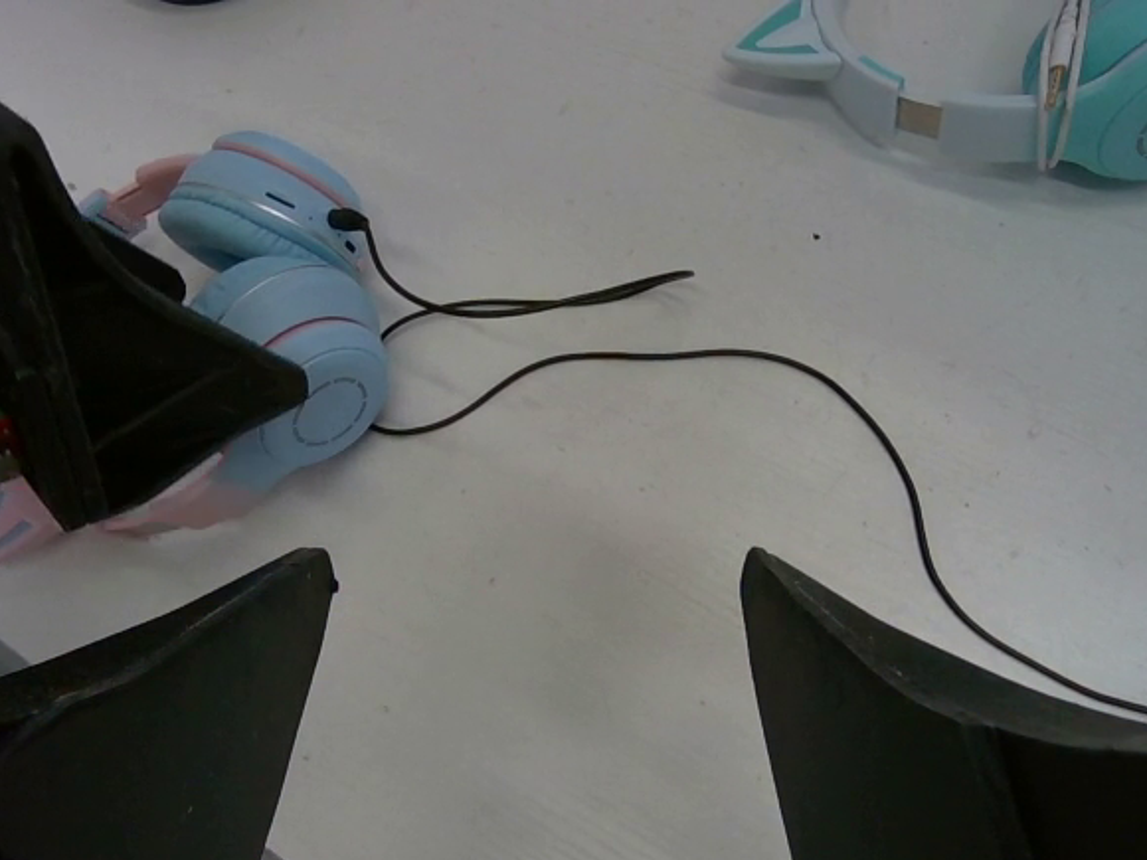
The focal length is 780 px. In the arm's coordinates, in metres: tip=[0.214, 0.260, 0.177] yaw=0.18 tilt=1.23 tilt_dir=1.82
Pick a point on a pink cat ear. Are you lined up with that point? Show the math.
Pink cat ear: at (14, 522)
Where the gripper would land if lowered straight down: (632, 663)
Gap right in the picture ≈ -0.279 m
Gap up in the picture ≈ 0.064 m
Picture right, in the arm's axes = (cos(yaw), sin(yaw)) = (cos(0.18), sin(0.18)) = (0.984, 0.179)
Picture up, in the arm's axes = (-sin(yaw), cos(yaw)) = (-0.179, 0.984)
Move = gap right · picture right + gap up · picture up = -0.279 · (0.984, 0.179) + 0.064 · (-0.179, 0.984) = (-0.286, 0.013) m
Target = tip + move = (0.214, 0.260) + (-0.286, 0.013) = (-0.072, 0.273) m
Length of the move = √((-0.286)² + 0.013²) = 0.286 m
Lined up (within 0.02 m)? 0.286 ≥ 0.02, so no
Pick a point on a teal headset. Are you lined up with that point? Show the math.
Teal headset: at (1134, 123)
Where the gripper would land if lowered straight down: (632, 663)
Gap right in the picture ≈ 0.191 m
Gap up in the picture ≈ 0.180 m
Picture right, in the arm's axes = (cos(yaw), sin(yaw)) = (cos(0.18), sin(0.18)) = (0.984, 0.179)
Picture up, in the arm's axes = (-sin(yaw), cos(yaw)) = (-0.179, 0.984)
Move = gap right · picture right + gap up · picture up = 0.191 · (0.984, 0.179) + 0.180 · (-0.179, 0.984) = (0.156, 0.211) m
Target = tip + move = (0.214, 0.260) + (0.156, 0.211) = (0.370, 0.471) m
Length of the move = √(0.156² + 0.211²) = 0.262 m
Lined up (within 0.02 m)? 0.262 ≥ 0.02, so no
